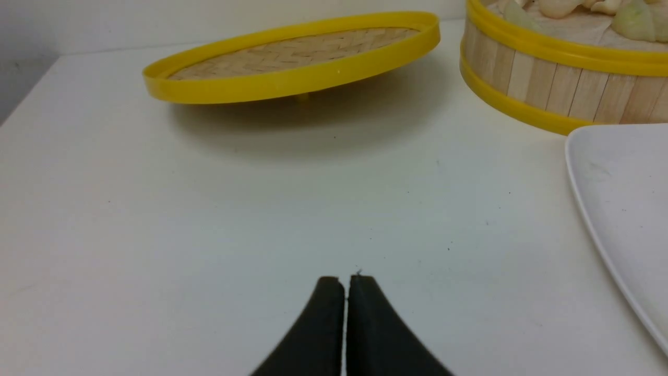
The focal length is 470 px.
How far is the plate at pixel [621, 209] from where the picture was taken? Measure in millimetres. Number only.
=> 304
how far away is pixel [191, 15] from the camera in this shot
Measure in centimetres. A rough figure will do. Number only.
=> 53
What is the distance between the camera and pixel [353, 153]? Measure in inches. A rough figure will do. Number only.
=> 15
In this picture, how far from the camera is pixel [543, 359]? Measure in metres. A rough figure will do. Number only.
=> 0.24
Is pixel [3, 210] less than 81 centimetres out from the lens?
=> yes
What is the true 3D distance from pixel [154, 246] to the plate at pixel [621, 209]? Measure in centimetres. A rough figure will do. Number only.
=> 30
